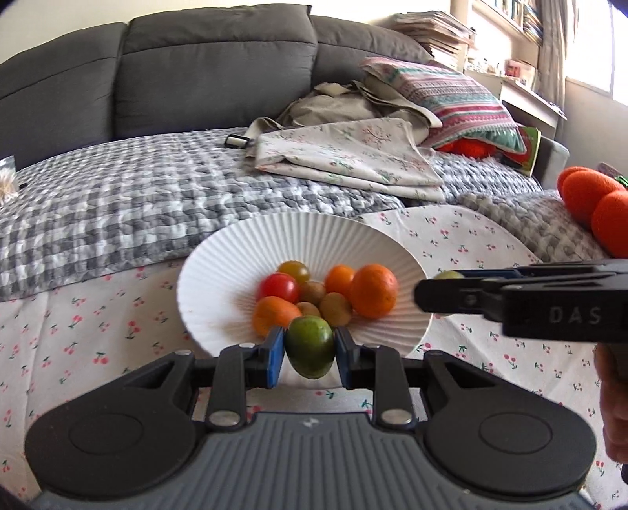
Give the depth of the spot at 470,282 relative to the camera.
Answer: 11.6 centimeters
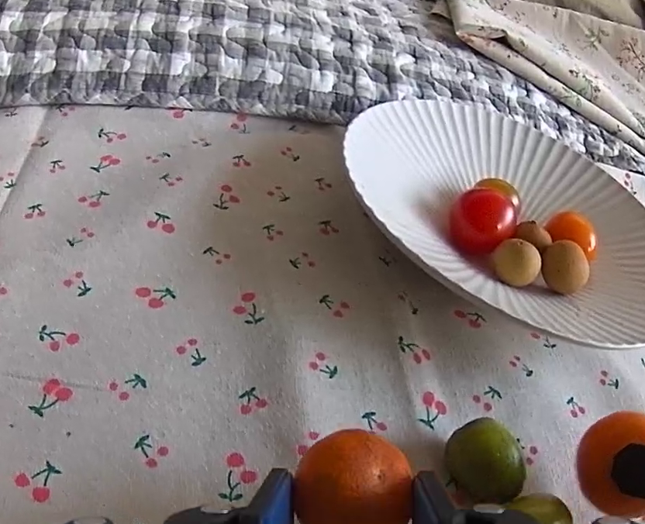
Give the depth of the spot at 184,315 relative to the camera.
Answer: 24.4 centimeters
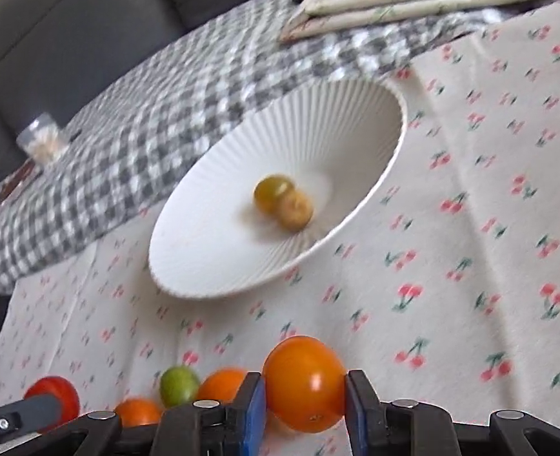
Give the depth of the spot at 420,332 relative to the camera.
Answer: 22.6 centimeters
